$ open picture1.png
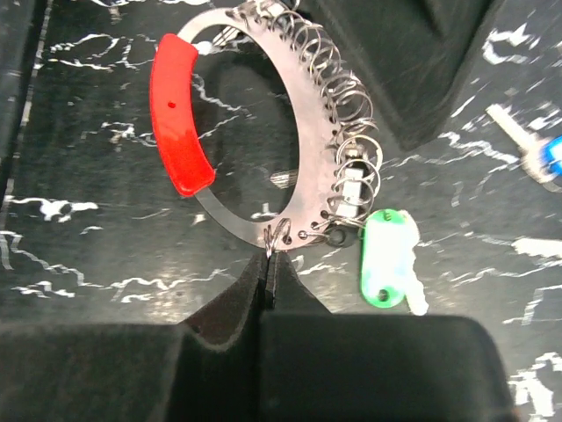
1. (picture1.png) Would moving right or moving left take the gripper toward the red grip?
left
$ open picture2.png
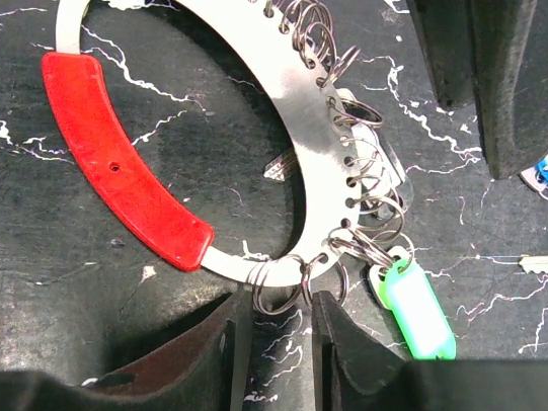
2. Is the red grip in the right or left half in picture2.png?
left
